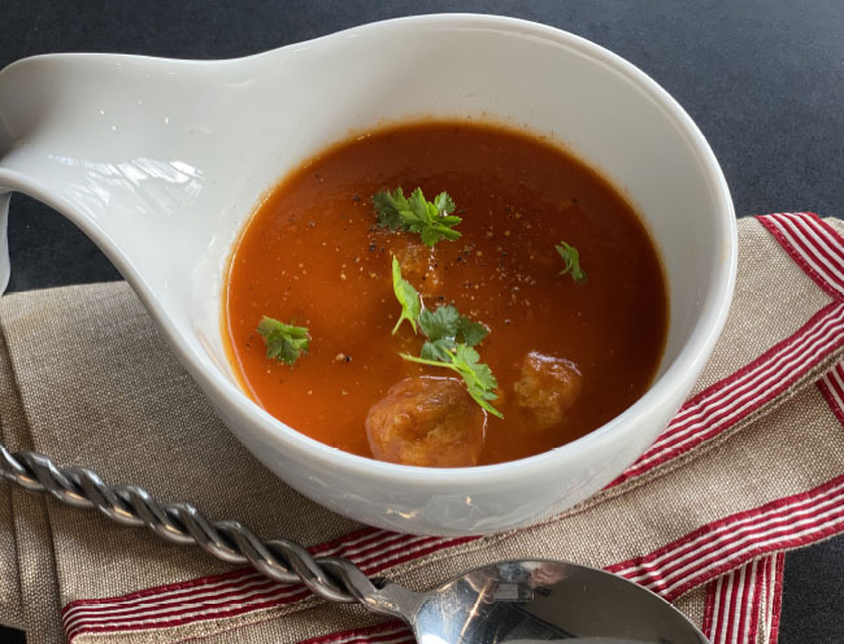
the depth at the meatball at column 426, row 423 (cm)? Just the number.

37.7

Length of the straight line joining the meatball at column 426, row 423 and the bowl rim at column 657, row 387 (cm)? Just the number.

6.0

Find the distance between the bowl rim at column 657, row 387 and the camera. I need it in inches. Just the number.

13.8

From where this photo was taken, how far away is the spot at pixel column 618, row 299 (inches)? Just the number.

15.9

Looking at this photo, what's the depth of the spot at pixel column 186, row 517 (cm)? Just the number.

39.0

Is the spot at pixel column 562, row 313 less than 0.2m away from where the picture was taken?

no

